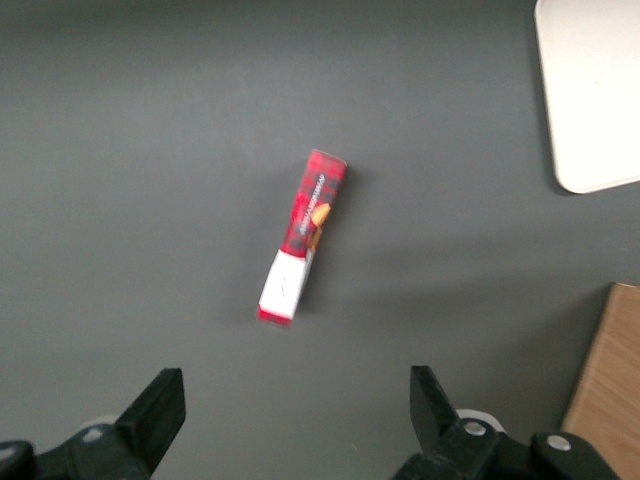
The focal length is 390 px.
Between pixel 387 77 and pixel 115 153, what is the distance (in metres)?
0.38

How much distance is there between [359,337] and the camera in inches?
22.28

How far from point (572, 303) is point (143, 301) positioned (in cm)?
61.6

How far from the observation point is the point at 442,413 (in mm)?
113

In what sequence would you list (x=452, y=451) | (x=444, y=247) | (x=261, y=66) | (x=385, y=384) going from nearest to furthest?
(x=452, y=451) → (x=261, y=66) → (x=444, y=247) → (x=385, y=384)

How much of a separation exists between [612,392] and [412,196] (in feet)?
1.21

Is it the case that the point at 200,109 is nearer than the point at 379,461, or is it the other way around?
the point at 200,109

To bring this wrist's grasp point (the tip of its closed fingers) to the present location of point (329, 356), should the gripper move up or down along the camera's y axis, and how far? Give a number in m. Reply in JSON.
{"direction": "down", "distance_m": 0.112}

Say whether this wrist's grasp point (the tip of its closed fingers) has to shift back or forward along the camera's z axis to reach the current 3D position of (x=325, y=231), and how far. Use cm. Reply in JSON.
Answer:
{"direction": "forward", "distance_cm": 37.4}

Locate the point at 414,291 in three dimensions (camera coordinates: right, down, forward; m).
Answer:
(0.130, 0.066, 0.550)

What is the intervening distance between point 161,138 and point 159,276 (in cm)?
19.4

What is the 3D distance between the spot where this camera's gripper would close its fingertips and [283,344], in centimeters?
42.2

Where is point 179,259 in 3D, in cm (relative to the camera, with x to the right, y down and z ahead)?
(-20.4, 2.0, 55.2)

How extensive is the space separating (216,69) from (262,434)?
21.08 inches

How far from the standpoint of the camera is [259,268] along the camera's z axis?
1.809ft

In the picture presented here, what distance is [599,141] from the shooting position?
0.50 m

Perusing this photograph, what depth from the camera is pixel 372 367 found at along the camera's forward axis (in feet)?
1.88

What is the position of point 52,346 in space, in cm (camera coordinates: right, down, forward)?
(-41.1, 15.4, 58.6)

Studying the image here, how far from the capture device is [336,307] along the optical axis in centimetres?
55.8

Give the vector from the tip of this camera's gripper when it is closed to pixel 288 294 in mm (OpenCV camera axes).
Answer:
(-30, 7, 308)

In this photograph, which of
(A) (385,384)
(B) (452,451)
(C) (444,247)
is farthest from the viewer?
(A) (385,384)

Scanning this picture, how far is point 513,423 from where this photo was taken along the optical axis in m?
0.58

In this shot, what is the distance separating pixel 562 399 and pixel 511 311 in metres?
0.16

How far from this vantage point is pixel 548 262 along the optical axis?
1.755 feet

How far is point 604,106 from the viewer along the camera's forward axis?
0.49m

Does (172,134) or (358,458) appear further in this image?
(358,458)
